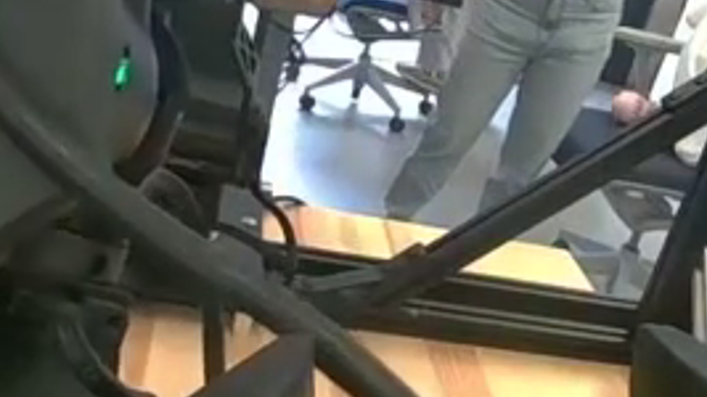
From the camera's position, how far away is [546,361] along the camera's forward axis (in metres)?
0.613

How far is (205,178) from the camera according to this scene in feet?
1.781

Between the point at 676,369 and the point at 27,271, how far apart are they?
15.0cm

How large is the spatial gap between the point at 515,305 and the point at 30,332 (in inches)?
19.52

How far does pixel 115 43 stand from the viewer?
14.0 cm

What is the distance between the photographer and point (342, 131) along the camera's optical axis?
334.4 cm

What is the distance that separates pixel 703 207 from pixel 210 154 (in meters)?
0.336

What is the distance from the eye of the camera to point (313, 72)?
3.635m

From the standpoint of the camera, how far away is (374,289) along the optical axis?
23.30 inches

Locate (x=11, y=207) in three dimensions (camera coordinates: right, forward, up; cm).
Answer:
(-5.1, 13.1, -0.1)

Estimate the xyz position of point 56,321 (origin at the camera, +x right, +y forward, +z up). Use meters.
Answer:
(-0.067, 0.198, -0.028)

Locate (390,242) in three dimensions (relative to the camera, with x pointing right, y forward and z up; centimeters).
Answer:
(3.2, 72.9, -3.7)

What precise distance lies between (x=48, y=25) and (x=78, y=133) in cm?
1.7

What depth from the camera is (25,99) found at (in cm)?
13.2

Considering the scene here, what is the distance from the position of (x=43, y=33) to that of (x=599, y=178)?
475mm

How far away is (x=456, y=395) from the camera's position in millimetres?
550

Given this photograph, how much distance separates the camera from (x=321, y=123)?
334.8 cm

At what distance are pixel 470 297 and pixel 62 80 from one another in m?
0.534
